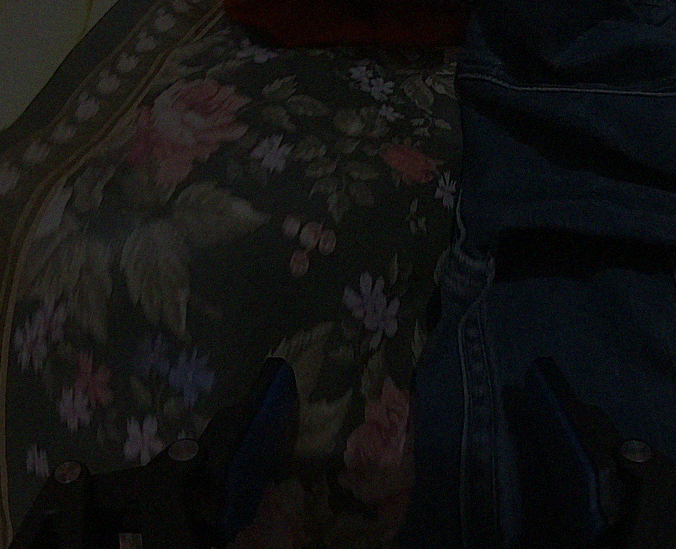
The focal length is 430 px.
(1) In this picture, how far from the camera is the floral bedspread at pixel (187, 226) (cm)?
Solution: approximately 12.7 cm
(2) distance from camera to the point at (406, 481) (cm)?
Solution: approximately 14.8 cm
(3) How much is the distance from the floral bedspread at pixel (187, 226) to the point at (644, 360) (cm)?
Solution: approximately 14.4 cm
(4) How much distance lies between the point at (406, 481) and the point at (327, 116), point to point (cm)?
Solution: approximately 14.6 cm
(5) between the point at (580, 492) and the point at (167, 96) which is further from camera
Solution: the point at (167, 96)
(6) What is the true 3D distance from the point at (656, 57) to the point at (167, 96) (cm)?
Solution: approximately 19.8 cm
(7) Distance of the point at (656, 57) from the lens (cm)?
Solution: approximately 11.7 cm
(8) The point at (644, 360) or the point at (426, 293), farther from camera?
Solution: the point at (426, 293)
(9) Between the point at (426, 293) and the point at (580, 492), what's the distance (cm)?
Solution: approximately 10.7 cm
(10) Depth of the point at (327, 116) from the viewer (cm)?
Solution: approximately 16.5 cm
